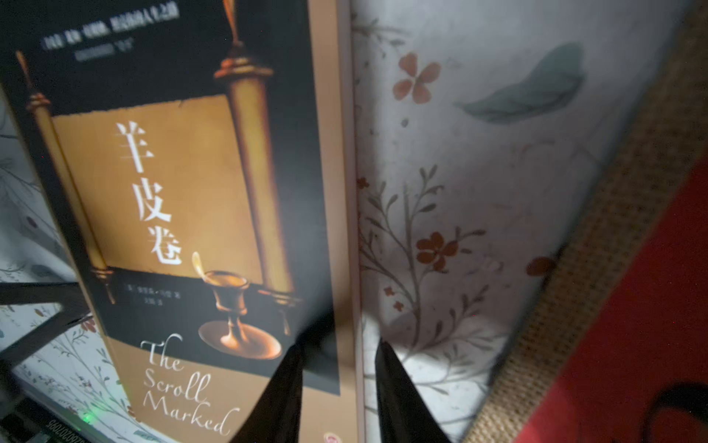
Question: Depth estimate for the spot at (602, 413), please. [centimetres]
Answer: The camera is 8.4 centimetres from the spot at (602, 413).

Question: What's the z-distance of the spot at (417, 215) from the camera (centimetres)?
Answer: It's 8.3 centimetres away.

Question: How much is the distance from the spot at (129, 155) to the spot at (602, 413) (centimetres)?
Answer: ~18.5 centimetres

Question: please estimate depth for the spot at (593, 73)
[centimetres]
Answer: About 6.1 centimetres.

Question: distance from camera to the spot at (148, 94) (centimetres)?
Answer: 8.0 centimetres or so.

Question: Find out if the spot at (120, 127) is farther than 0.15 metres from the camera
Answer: No

